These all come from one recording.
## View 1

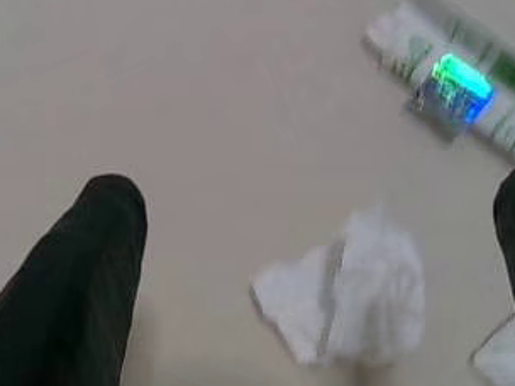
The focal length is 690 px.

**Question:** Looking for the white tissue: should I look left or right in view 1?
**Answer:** right

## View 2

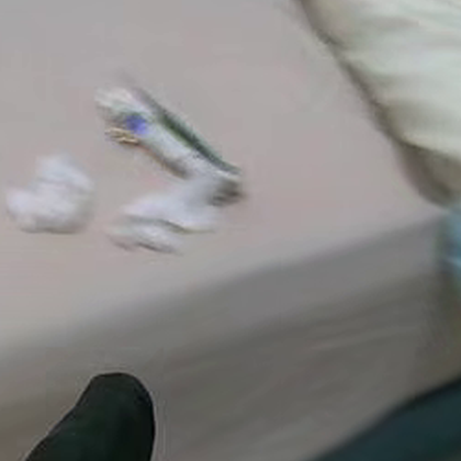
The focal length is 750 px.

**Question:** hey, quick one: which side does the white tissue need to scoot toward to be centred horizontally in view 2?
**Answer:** right

